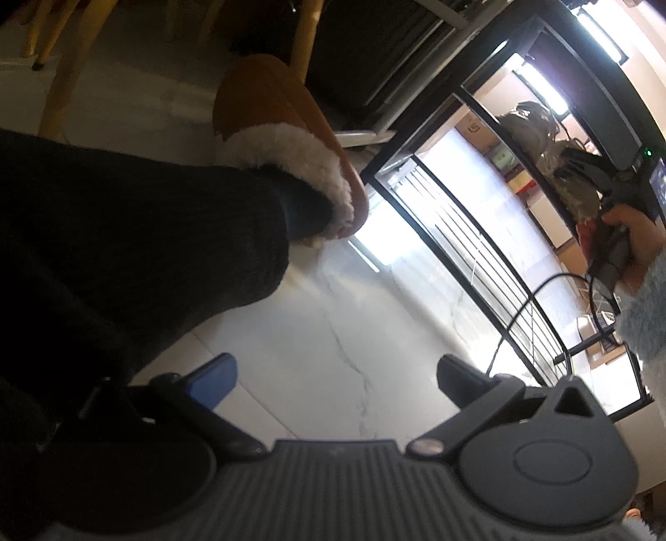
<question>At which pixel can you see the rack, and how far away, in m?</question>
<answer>(479, 246), 0.765 m</answer>
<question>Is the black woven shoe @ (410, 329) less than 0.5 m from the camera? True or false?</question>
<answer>There isn't a black woven shoe in this view.</answer>
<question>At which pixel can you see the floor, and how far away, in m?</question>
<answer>(316, 341), 0.324 m</answer>
